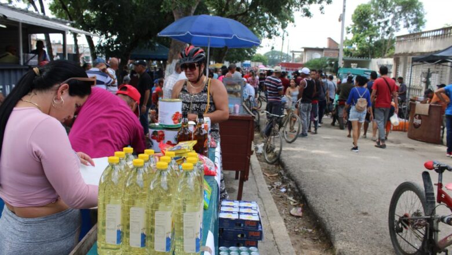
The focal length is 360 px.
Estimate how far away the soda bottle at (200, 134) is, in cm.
313.3
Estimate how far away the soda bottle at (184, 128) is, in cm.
300.4
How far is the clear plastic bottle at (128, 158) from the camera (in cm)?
198.9
